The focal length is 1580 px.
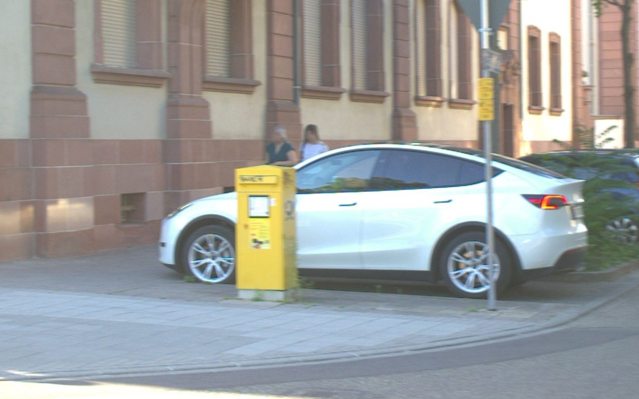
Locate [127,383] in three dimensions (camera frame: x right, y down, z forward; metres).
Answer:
(-1.27, 1.20, 10.44)

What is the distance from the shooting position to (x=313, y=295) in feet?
51.5

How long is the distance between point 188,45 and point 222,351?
38.8 feet

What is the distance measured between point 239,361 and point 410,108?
2220 cm

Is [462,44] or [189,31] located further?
[462,44]

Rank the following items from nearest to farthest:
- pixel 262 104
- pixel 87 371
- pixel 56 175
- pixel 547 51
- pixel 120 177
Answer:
pixel 87 371
pixel 56 175
pixel 120 177
pixel 262 104
pixel 547 51

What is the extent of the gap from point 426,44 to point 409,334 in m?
22.0

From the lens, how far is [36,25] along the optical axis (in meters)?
19.4

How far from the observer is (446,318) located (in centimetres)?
1425

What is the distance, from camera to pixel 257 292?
1563 centimetres

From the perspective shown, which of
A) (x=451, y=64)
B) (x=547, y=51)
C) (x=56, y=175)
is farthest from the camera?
(x=547, y=51)

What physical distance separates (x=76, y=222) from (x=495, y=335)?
806cm

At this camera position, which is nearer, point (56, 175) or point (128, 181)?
point (56, 175)

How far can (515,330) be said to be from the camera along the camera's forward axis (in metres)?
13.5

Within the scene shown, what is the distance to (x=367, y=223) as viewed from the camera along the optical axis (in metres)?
16.7

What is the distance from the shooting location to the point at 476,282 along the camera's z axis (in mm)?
16253

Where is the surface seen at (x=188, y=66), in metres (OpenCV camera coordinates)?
(-1.93, -1.94, 23.17)

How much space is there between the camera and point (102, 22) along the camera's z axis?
20.9m

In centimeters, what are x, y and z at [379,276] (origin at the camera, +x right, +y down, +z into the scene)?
(63, 81, 1681)

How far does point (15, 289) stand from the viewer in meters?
15.6

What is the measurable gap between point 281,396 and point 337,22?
20735mm

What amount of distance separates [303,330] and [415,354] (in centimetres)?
146

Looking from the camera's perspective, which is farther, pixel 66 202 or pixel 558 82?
pixel 558 82
